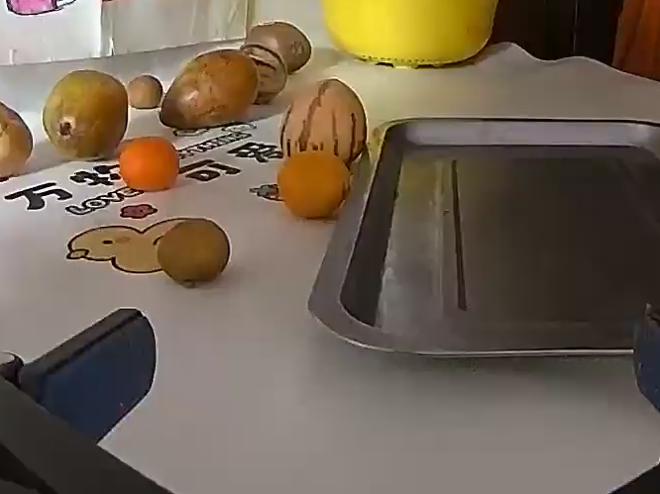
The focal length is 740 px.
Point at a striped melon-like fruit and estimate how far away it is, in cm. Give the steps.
Location: (327, 119)
Edges: (286, 115), (366, 125)
Apparent span = sqrt((366 - 286)^2 + (125 - 115)^2) = 81 px
Real span: about 4.7 cm
Depth = focal length * real span / apparent span = 740 * 4.7 / 81 = 42.9 cm
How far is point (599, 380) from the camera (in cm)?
22.8
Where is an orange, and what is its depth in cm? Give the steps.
Location: (311, 181)
Edges: (277, 185), (349, 185)
Apparent span = 349 - 277 = 72 px
Real span: about 3.5 cm
Depth = focal length * real span / apparent span = 740 * 3.5 / 72 = 36.0 cm
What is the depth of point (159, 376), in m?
0.23
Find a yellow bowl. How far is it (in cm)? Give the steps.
Location: (415, 16)
Edges: (322, 9), (494, 18)
Apparent span = sqrt((494 - 322)^2 + (18 - 9)^2) = 172 px
Real span: about 16.9 cm
Depth = focal length * real span / apparent span = 740 * 16.9 / 172 = 72.7 cm
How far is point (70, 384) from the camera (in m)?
0.09
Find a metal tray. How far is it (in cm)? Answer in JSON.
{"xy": [482, 240], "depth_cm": 34.4}
